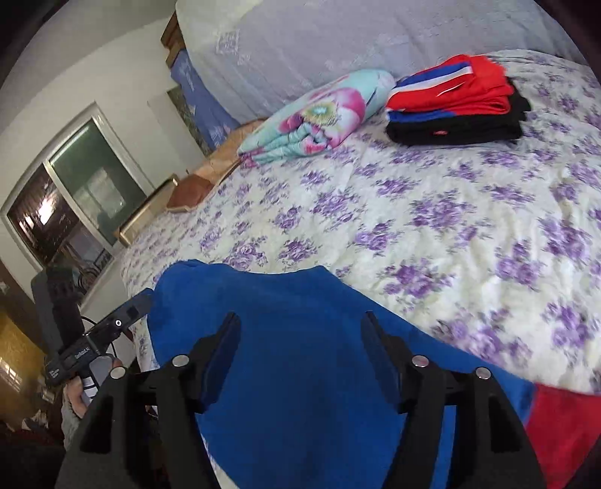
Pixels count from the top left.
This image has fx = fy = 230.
Camera-to-spot at (x=198, y=280) range? Give it in cm.
Around 27.6 centimeters.
What's the distance to the spot at (x=473, y=296) from the camera position? Give it in cm.
Around 14.3 centimeters.
Straight-line distance, the spot at (x=222, y=144) to the spot at (x=131, y=186)? Give it in cm.
Around 105.6 centimeters.
Tell me the distance from the camera to the spot at (x=222, y=144). Give it in cm.
Around 92.6 centimeters.
